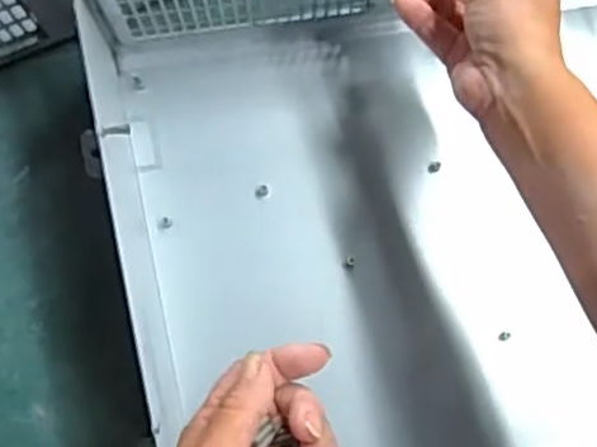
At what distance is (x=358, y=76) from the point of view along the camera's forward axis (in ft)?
1.745

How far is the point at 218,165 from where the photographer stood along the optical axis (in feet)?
1.708

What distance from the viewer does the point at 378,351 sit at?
498 millimetres

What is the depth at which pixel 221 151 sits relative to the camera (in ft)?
1.710

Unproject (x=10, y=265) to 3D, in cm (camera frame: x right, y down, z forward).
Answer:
(-17.6, 2.9, 51.7)

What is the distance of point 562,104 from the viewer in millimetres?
352

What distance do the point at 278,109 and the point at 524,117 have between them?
0.668 feet

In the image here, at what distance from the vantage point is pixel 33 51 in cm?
53.5

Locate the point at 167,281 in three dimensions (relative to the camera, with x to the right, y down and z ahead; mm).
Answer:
(-80, 39, 509)

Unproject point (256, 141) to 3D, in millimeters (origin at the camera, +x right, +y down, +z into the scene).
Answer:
(-24, -52, 523)

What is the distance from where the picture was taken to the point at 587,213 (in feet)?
1.089

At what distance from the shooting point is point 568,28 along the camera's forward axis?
21.52 inches

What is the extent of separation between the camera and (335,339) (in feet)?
1.649
